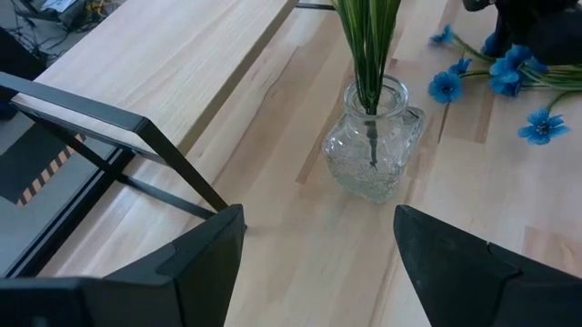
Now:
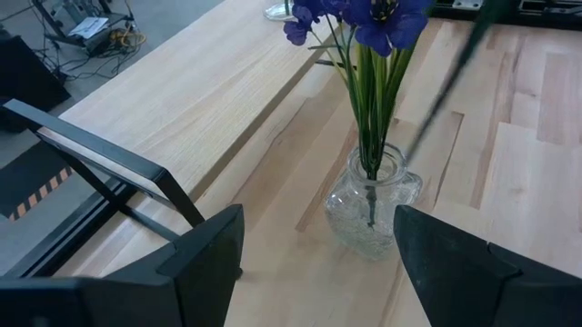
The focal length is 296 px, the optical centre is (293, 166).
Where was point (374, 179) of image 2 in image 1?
[373, 114]
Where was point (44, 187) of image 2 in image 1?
[45, 171]
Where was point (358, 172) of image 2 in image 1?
[356, 108]
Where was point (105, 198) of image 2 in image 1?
[100, 168]
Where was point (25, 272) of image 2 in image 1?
[33, 247]
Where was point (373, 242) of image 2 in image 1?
[376, 182]
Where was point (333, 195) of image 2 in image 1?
[332, 138]
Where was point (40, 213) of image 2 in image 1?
[45, 197]
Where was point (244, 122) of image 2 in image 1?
[229, 66]
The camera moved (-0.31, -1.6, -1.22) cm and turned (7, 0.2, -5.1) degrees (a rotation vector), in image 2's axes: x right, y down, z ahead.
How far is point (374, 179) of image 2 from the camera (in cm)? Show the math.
Match in image 1: (373, 114)
Lens distortion: small
Corrected for the turn = (373, 114) rotated by (-7, -0.2, 5.1) degrees = (374, 158)
Shift in y = 158 - 179 = -21 px
Pixels from centre = 158 - 166 = -8 px
Depth = (focal length × move down - pixels from centre × move ahead) / shift = (296 × (-1.6) - (-8) × (-1.22)) / (-21) = (-473.6 - 9.76) / (-21) = -483.36 / (-21) = 23.0 cm
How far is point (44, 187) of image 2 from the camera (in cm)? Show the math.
Match in image 1: (45, 171)
Lens distortion: small
Corrected for the turn = (45, 171) rotated by (-7, -0.2, 5.1) degrees = (41, 185)
Shift in x = 41 - 44 = -3 px, too small to triangulate
Depth ≈ 164.0 cm
